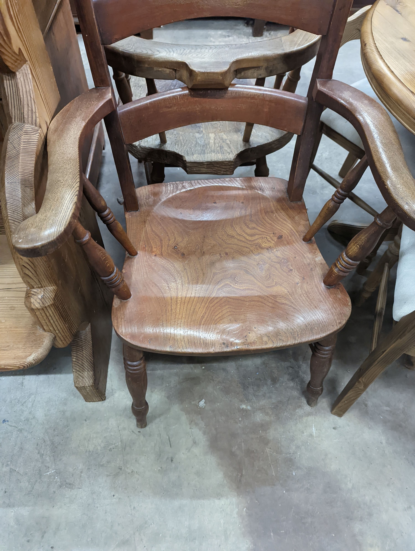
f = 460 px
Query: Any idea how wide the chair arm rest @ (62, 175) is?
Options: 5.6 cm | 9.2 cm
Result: 5.6 cm
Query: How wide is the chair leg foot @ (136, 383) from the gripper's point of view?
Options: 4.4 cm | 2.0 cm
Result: 4.4 cm
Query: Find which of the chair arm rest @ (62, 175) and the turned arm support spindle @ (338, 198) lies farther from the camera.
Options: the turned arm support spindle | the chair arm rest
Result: the turned arm support spindle
